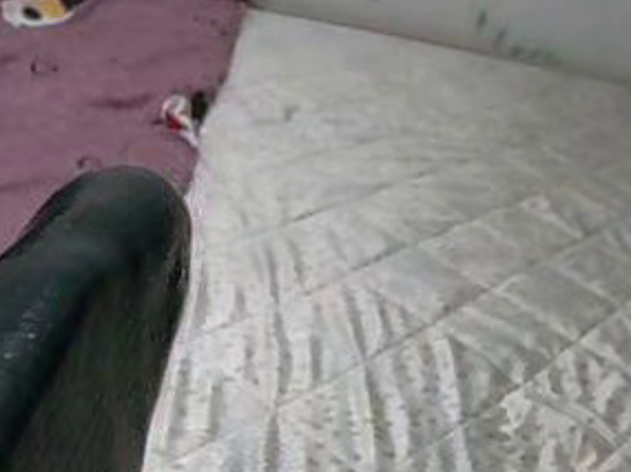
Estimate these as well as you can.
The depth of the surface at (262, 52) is 1.256 meters.
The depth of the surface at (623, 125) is 1.310 meters.
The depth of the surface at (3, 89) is 0.950 meters.
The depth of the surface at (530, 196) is 1.031 meters.
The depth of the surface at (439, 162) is 1.060 meters.
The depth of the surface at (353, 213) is 0.915 meters.
